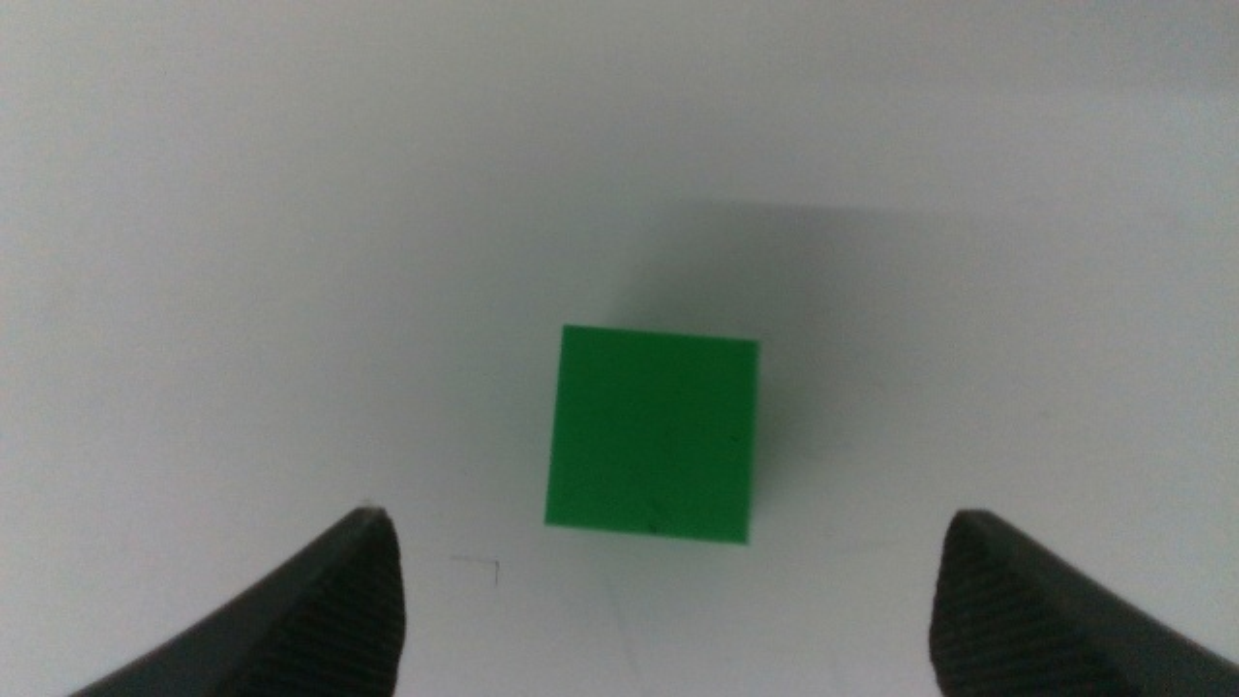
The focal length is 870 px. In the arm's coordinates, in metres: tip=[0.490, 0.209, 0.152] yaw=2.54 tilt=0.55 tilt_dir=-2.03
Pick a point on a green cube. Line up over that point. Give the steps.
Green cube: pixel (651, 430)
Going straight down, the gripper lands at: (682, 546)
Gap right in the image ≈ -0.008 m
Gap up in the image ≈ 0.029 m
Image right, in the arm's axes = (cos(yaw), sin(yaw)) = (cos(2.54), sin(2.54)) = (-0.824, 0.566)
Image up, in the arm's axes = (-sin(yaw), cos(yaw)) = (-0.566, -0.824)
Move = gap right * image right + gap up * image up = -0.008 * (-0.824, 0.566) + 0.029 * (-0.566, -0.824) = (-0.010, -0.028) m
Goal = tip + move = (0.490, 0.209) + (-0.010, -0.028) = (0.480, 0.181) m
Length of the move = sqrt((-0.010)^2 + (-0.028)^2) = 0.030 m
Lined up before the move (within 0.02 m)? 0.030 >= 0.02, so no
